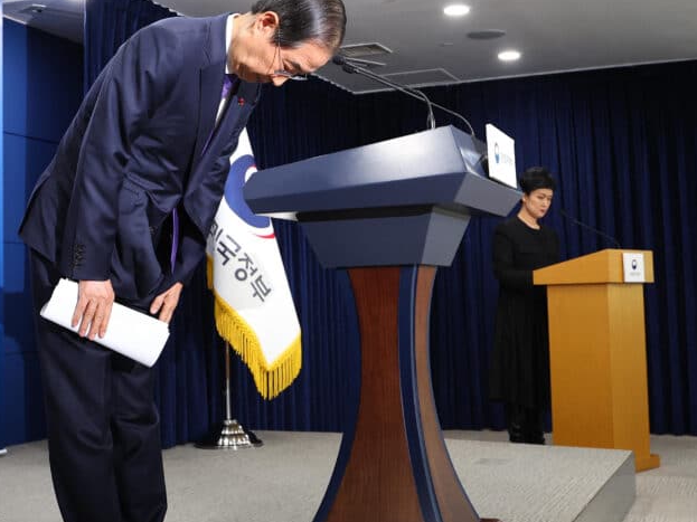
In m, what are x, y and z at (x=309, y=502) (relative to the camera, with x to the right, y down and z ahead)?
(-0.12, 0.72, 2.91)

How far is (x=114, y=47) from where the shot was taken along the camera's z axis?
4.56 meters

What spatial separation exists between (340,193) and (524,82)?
199 inches

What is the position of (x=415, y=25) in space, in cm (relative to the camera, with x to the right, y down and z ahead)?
(36, -129, 539)

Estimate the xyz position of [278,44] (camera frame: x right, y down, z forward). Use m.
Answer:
(-0.12, -0.38, 1.68)

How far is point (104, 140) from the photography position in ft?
5.22

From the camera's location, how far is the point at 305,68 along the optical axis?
1.70m

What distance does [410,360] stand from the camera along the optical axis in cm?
201

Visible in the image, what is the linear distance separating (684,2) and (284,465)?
322cm

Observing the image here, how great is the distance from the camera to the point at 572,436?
4.23 meters

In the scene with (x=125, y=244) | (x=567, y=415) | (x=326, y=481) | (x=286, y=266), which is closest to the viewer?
(x=125, y=244)

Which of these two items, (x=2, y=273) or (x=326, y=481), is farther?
(x=2, y=273)

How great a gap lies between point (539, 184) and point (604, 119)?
2014mm

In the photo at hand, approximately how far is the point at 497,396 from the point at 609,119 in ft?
8.26

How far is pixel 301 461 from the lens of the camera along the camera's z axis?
387cm

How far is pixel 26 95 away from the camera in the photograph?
16.8 ft

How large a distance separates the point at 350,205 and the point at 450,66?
182 inches

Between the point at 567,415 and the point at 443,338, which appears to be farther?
the point at 443,338

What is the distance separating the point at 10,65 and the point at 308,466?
277cm

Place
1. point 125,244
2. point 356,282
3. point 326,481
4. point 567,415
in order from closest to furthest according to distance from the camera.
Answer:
point 125,244
point 356,282
point 326,481
point 567,415

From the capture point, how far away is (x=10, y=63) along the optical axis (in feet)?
16.5

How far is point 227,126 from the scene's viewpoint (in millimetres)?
1790

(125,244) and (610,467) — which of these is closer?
(125,244)
